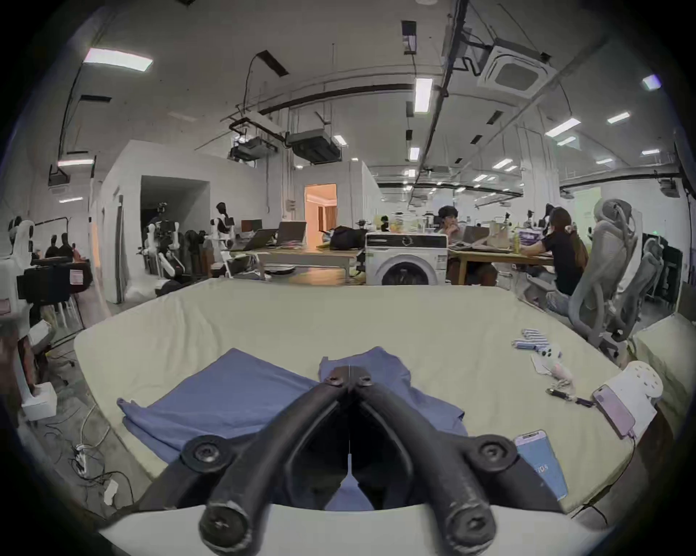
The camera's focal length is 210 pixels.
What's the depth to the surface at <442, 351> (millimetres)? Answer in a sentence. From where the picture was taken, the surface at <442, 351> is about 484 millimetres away.
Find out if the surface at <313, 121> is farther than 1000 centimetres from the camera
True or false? false
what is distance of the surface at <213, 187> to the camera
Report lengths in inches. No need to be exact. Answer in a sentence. The surface at <213, 187> is at a depth of 162 inches.
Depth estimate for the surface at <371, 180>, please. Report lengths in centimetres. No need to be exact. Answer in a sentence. In camera coordinates, the surface at <371, 180> has a depth of 704 centimetres.
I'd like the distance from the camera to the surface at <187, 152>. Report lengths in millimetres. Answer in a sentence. The camera sees the surface at <187, 152> at a depth of 3202 millimetres.
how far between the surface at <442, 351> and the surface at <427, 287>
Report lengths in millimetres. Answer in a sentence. Taking depth into account, the surface at <442, 351> and the surface at <427, 287> are 654 millimetres apart.
